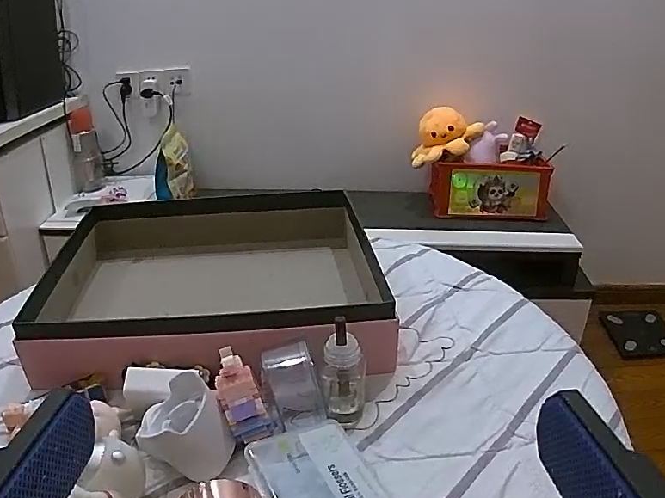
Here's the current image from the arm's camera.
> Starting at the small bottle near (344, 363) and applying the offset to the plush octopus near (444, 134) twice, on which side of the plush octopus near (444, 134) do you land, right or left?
right
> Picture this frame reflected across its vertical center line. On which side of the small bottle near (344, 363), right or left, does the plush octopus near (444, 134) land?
left
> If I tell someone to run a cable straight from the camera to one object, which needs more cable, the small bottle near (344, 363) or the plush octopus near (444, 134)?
the plush octopus
